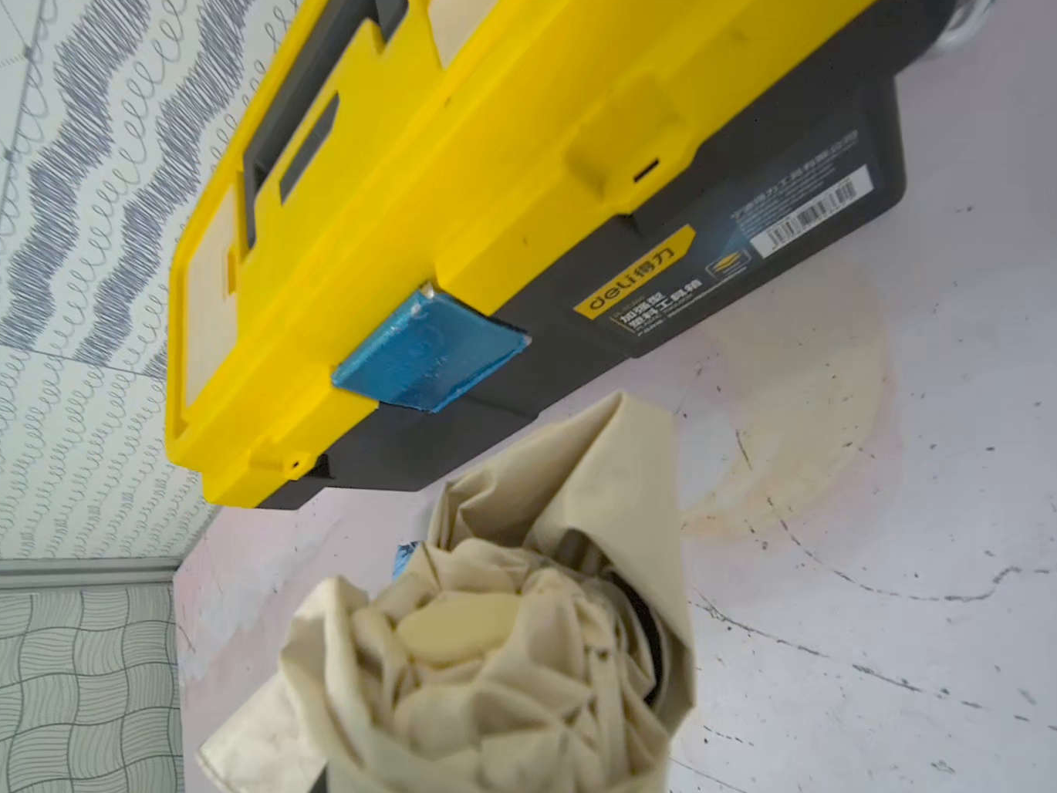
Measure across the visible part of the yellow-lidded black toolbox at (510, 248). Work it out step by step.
True span ≈ 34.3 cm
Edge pixels: (177, 248), (819, 248)
Span in the image = 819 − 177 = 642 px
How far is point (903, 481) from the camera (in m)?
0.20
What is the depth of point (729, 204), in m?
0.19
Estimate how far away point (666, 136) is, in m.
0.14
